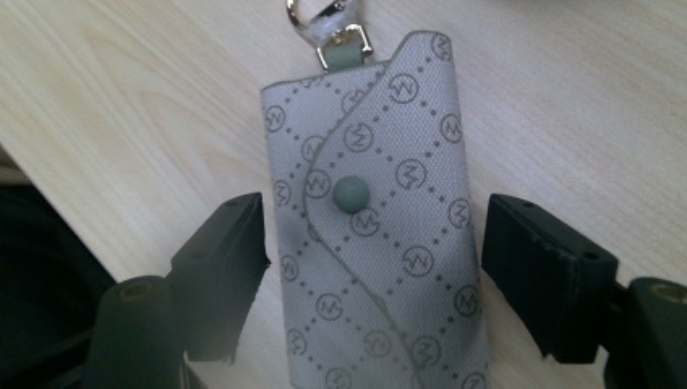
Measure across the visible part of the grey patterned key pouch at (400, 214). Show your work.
Physical span ~ 5.9 cm
Opposite edges: (278, 227), (468, 207)
Span in pixels = sqrt((468 - 278)**2 + (227 - 207)**2) = 191 px
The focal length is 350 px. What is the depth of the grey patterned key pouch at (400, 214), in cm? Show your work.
Depth = focal length * physical span / span in pixels = 350 * 5.9 / 191 = 10.8 cm
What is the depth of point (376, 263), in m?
0.098
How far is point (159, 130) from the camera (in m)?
0.148
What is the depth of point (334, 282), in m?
0.106
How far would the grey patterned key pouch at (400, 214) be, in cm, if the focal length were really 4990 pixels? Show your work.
Depth = focal length * physical span / span in pixels = 4990 * 5.9 / 191 = 154.1 cm
